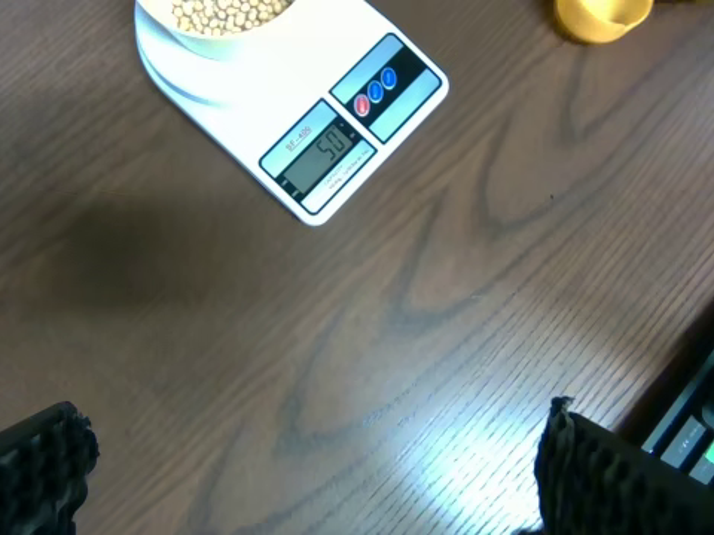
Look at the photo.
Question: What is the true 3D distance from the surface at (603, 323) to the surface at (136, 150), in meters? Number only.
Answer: 0.362

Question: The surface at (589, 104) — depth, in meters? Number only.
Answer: 0.385

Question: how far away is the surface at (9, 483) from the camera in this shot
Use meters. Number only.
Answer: 0.071

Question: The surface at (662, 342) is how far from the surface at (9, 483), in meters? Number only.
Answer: 0.396

